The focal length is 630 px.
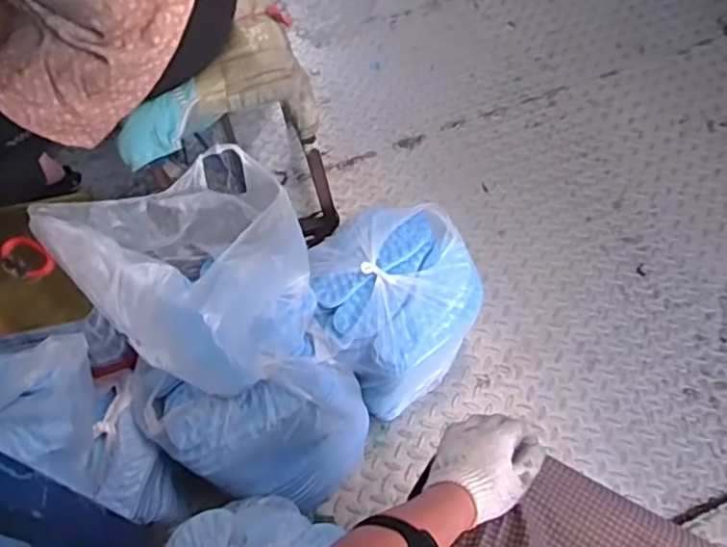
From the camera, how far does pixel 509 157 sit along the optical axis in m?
1.535

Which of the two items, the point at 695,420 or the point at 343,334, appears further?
the point at 695,420

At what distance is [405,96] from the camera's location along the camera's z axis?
1.659 metres

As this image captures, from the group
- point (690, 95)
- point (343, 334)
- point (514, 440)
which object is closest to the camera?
point (514, 440)

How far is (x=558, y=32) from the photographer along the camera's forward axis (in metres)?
1.823

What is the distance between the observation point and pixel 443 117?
1610 mm

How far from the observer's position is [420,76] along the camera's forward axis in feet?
5.618

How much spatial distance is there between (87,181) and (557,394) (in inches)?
44.32

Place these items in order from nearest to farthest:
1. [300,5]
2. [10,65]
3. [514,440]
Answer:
1. [514,440]
2. [10,65]
3. [300,5]

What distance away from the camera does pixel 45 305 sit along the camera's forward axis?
0.927 meters

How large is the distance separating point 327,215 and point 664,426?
76.7 cm

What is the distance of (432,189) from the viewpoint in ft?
4.822

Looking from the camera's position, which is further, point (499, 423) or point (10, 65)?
point (10, 65)

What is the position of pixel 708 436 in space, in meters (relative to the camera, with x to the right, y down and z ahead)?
(0.660, 0.312, 1.203)

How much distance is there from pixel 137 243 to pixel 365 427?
514 mm

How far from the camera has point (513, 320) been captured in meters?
1.306

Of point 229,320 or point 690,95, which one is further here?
point 690,95

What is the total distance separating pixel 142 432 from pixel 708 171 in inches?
55.16

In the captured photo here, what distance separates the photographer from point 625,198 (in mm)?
1484

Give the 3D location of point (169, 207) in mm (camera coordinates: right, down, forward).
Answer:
(-321, -109, 1040)

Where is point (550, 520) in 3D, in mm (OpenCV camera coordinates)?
(193, 255, 649)

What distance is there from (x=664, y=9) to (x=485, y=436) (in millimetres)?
1726

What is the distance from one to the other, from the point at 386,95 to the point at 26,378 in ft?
3.699
